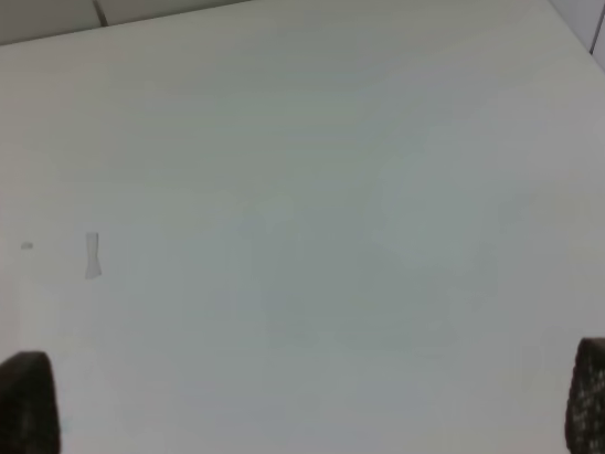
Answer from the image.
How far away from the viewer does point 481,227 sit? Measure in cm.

46.1 centimetres.

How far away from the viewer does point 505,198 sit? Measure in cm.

47.7 centimetres.

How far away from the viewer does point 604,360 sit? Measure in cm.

11.0 centimetres.

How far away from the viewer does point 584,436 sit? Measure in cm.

11.7 centimetres.

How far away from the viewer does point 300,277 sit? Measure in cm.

44.4 centimetres.

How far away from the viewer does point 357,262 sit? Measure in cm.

44.9 centimetres.

